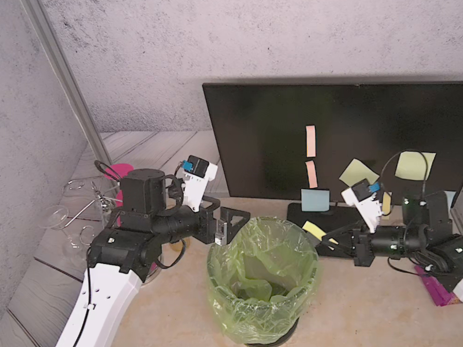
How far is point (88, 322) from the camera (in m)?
0.43
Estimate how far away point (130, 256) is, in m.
0.48
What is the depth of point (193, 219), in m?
0.61
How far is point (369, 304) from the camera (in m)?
0.96
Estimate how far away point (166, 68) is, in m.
0.94
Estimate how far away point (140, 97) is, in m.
0.99
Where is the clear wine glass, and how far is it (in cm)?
(56, 216), 80.3 cm
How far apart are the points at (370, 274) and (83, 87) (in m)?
0.97
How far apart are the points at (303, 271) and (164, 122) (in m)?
0.63
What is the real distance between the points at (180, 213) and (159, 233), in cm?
7.0
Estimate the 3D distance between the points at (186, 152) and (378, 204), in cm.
70.9
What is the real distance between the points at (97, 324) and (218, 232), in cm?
24.8
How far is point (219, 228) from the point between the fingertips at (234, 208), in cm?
9.7
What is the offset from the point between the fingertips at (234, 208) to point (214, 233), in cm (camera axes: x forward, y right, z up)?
-8.1, -2.7, -4.7
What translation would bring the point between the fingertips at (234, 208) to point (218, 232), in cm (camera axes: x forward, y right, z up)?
-8.4, -1.9, -4.4
